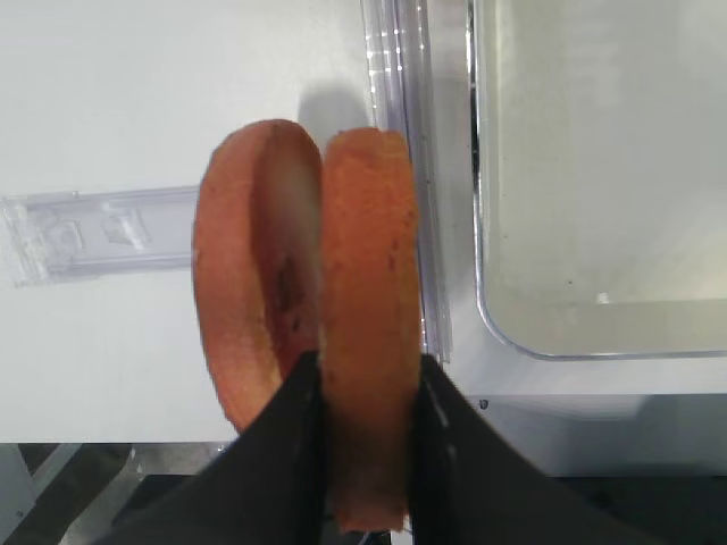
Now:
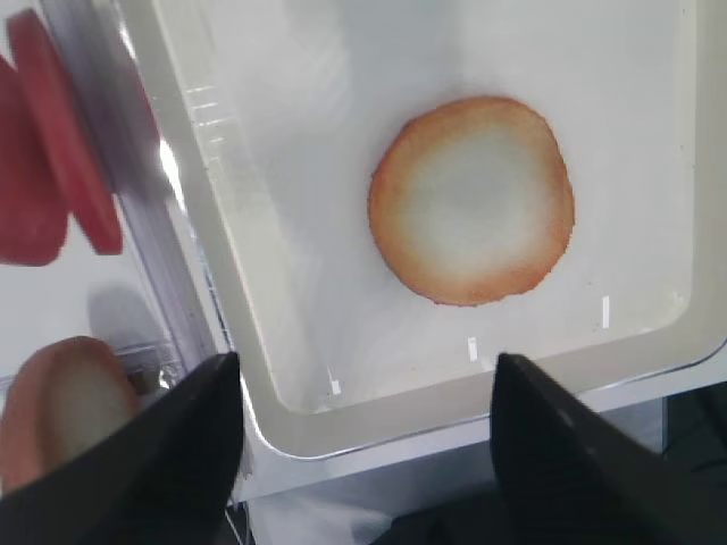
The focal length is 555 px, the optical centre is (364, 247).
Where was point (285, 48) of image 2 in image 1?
out of view
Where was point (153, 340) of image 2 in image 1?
hidden
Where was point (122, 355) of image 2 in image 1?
hidden
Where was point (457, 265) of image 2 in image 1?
out of view
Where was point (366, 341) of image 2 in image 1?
[644, 214]
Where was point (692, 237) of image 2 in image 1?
out of view
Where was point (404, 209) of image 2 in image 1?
out of view
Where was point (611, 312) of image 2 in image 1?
out of view
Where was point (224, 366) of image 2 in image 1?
on the gripper
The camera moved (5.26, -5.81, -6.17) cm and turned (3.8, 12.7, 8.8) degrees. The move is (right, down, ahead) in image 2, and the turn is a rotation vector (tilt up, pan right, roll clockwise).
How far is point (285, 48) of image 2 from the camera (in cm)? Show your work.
Same point in image 1: out of view, so can't triangulate
Depth by eye ≈ 23.5 cm
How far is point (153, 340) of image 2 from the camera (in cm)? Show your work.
Same point in image 1: hidden, so can't triangulate
Depth by eye ≈ 27.1 cm
